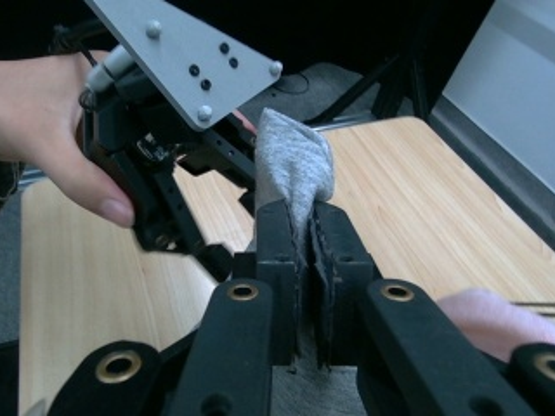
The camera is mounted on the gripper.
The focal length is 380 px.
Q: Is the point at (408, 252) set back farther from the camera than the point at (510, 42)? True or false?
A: false
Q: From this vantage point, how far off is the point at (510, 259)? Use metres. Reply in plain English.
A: The camera's distance to the point at (510, 259) comes out to 0.46m.
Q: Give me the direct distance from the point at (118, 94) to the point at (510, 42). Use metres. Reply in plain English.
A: Straight-line distance, the point at (118, 94) to the point at (510, 42): 1.62m.
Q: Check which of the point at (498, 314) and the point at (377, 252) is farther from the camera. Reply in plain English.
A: Of the point at (498, 314) and the point at (377, 252), the one farther from the camera is the point at (377, 252).
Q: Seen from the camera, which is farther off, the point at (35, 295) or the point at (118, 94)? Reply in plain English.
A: Checking the point at (35, 295) against the point at (118, 94), the farther from the camera turns out to be the point at (35, 295).
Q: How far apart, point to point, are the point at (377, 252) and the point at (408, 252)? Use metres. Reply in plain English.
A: From the point at (377, 252) to the point at (408, 252) it is 0.04m.
